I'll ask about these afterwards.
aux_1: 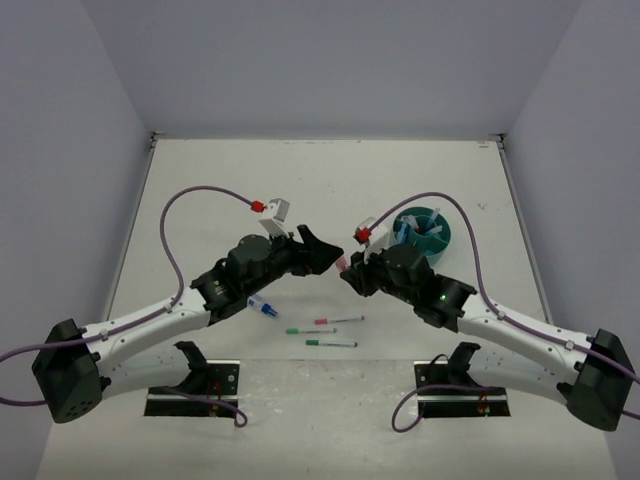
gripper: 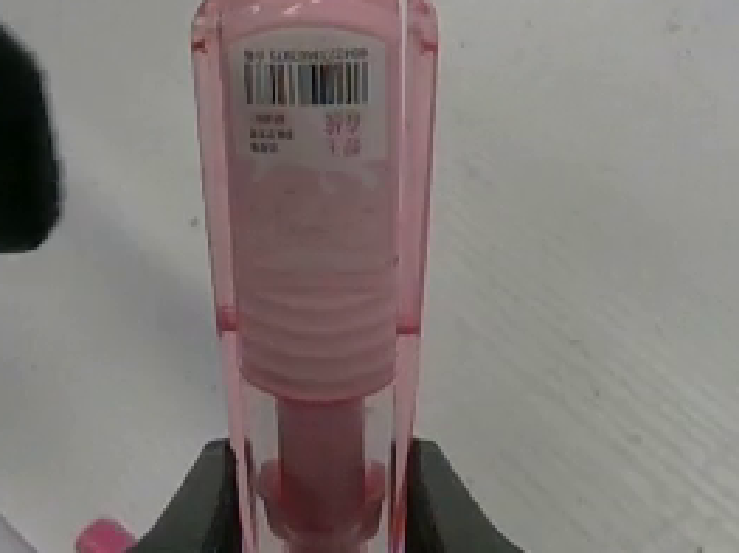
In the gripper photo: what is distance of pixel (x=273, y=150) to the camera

about 11.8cm

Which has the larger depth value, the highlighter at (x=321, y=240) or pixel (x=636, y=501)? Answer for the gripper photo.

pixel (x=636, y=501)

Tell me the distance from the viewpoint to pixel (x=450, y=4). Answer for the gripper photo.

about 33.1cm

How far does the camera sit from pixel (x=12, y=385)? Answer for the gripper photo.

about 32.0cm

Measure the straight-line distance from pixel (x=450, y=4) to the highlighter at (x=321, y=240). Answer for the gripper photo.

about 22.5cm

